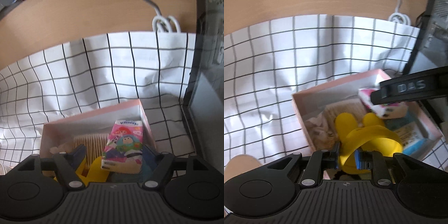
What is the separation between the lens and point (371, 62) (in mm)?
288

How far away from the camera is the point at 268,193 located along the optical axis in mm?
47

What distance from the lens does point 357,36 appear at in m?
0.254

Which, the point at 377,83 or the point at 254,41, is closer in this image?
the point at 254,41

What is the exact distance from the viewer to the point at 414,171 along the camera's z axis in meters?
0.060

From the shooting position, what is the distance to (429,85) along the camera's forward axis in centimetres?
6.9

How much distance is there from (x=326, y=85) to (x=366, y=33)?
15.4 centimetres

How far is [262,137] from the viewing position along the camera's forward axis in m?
0.227

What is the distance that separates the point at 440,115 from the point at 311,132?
0.903ft

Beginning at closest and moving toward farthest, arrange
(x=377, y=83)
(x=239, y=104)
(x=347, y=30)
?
1. (x=239, y=104)
2. (x=347, y=30)
3. (x=377, y=83)

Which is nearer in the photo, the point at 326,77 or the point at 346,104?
the point at 346,104

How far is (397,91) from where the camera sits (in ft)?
0.315

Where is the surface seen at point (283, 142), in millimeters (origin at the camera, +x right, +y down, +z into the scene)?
(-100, 57, 223)

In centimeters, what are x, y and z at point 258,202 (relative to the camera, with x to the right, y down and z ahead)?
(-3.6, 4.1, 3.9)

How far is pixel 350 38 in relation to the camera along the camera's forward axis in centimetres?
25.8

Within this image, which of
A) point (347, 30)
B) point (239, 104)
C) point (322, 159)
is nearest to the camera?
point (322, 159)

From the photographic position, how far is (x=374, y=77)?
27.2 cm

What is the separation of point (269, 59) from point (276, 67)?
2.3cm

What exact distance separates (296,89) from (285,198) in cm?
24.5

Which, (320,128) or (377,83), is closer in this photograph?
(320,128)

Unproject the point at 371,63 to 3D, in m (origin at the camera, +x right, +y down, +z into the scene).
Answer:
(0.085, -0.119, 0.291)

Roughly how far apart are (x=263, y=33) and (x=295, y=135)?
21.2 cm

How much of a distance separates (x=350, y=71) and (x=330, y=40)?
100 millimetres
